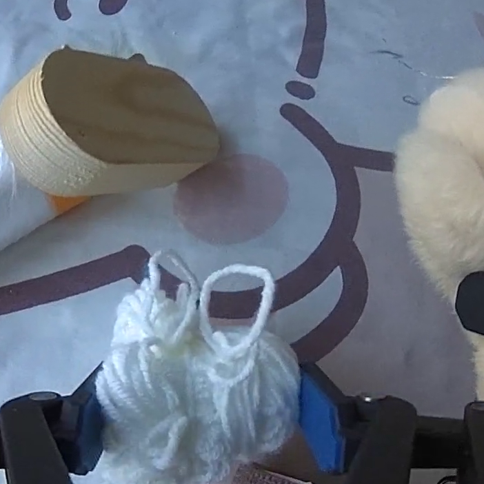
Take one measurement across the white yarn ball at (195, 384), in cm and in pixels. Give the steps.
Actual span ≈ 5.1 cm
Edge pixels: (96, 379), (297, 390)
Span in the image = √((297 − 96)² + (390 − 379)²) = 201 px
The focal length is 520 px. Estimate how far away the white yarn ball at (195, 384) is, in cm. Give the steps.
Depth = focal length × actual span ÷ span in the image = 520 × 5.1 ÷ 201 = 13.2 cm
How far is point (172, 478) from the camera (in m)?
0.120
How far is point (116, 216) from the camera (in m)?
0.206
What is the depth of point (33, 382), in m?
0.180
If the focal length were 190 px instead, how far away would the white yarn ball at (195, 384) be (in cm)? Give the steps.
Depth = focal length × actual span ÷ span in the image = 190 × 5.1 ÷ 201 = 4.8 cm
